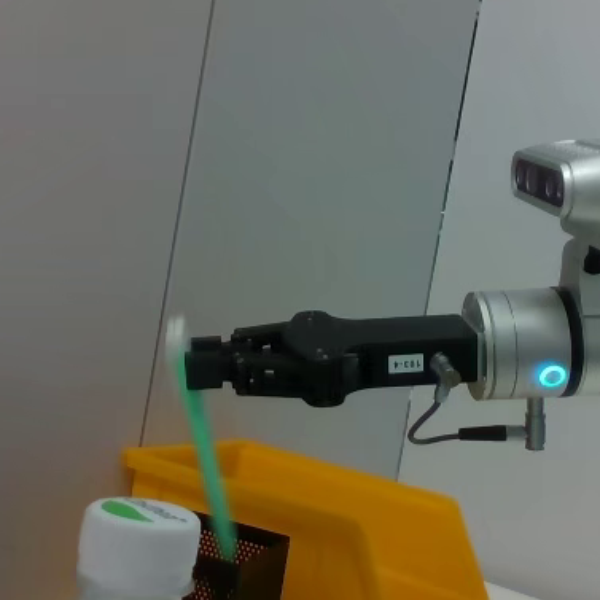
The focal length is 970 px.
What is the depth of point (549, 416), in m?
0.932
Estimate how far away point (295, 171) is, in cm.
74.3
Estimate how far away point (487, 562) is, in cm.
95.7
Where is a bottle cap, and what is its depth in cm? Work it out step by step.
Location: (137, 541)
Opposite edges: (80, 537), (196, 556)
Size in pixels = sqrt((196 - 80)^2 + (556 - 537)^2) = 118 px
Real size: about 3.0 cm
Distance from the camera = focal length * real size / size in pixels = 970 * 3.0 / 118 = 24.7 cm
